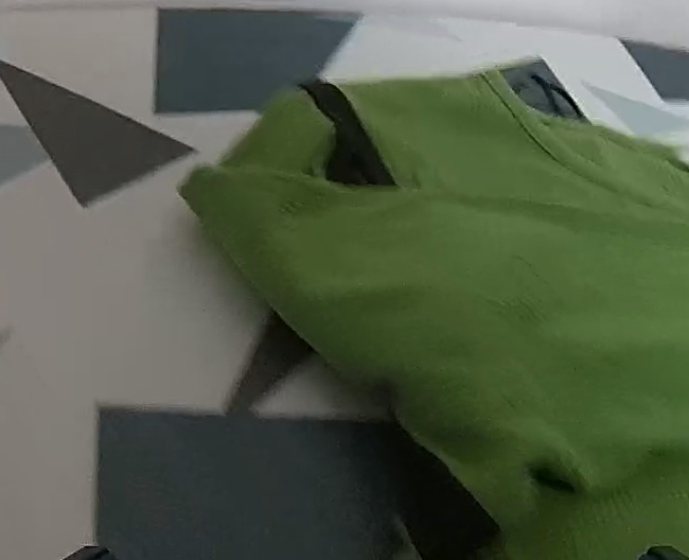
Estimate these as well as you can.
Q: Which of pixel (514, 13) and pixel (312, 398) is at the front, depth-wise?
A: Pixel (312, 398)
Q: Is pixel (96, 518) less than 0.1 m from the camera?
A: No
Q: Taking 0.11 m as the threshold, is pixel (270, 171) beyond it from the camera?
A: Yes
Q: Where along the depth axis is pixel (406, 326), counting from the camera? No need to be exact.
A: 0.21 m
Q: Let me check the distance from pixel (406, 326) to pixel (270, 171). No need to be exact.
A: 0.08 m
